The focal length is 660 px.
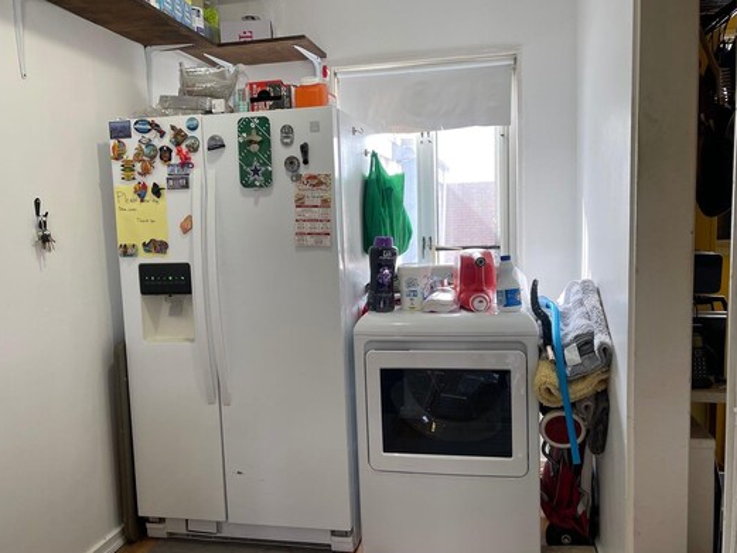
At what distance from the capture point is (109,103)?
2.67 m

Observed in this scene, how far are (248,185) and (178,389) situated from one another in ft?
2.80

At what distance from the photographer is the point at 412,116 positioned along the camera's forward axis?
346cm

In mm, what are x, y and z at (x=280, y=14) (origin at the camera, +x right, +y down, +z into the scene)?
(-459, -1363, 3453)

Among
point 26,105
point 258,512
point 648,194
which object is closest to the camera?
point 648,194

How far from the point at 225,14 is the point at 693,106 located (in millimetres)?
2597

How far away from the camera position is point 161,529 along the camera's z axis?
270 centimetres

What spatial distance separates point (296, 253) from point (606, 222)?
43.0 inches

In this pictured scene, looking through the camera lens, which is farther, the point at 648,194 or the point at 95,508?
the point at 95,508

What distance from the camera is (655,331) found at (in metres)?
1.74

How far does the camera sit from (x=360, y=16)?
340cm

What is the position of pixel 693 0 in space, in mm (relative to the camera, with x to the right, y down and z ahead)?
(790, -670, 1651)

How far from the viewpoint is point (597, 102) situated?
245 centimetres

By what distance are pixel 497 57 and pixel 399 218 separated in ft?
3.31

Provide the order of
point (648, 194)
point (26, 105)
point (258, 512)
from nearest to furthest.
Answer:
point (648, 194), point (26, 105), point (258, 512)

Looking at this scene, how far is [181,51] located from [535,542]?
268cm

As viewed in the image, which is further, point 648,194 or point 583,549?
point 583,549

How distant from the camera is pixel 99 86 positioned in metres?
2.60

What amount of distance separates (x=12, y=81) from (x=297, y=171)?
982 millimetres

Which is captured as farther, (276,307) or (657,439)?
(276,307)

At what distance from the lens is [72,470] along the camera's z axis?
7.80 feet

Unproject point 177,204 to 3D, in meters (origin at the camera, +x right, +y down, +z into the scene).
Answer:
(-0.73, -0.28, 2.50)

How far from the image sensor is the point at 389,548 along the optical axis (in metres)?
2.50
